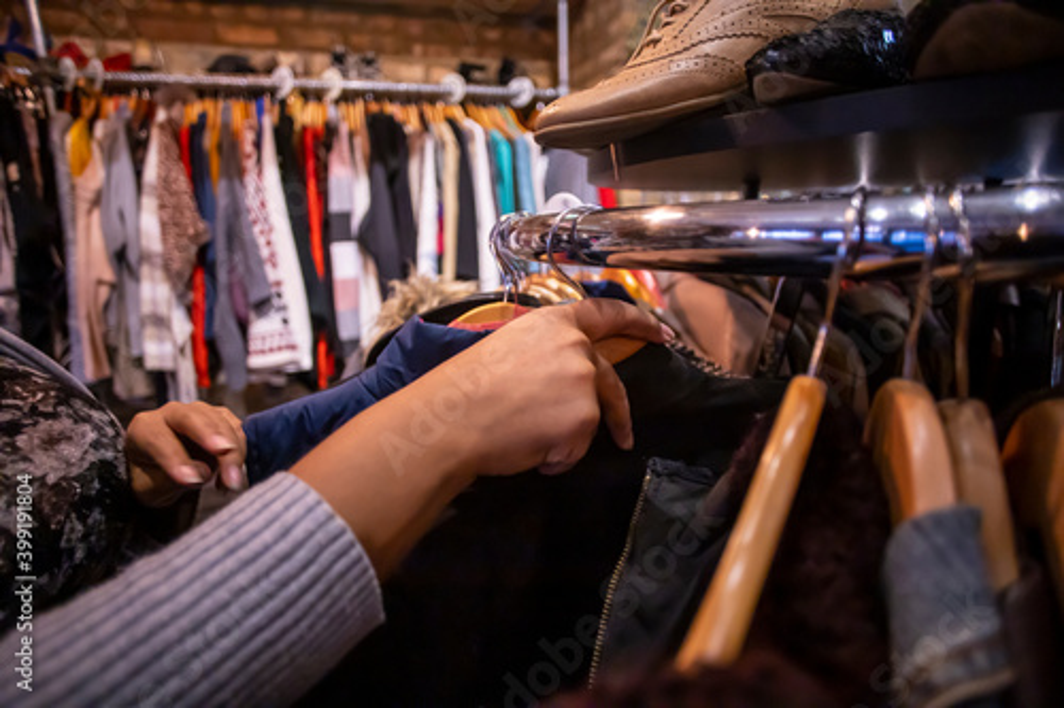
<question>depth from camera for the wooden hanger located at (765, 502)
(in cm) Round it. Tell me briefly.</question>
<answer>The wooden hanger located at (765, 502) lies at roughly 37 centimetres from the camera.</answer>
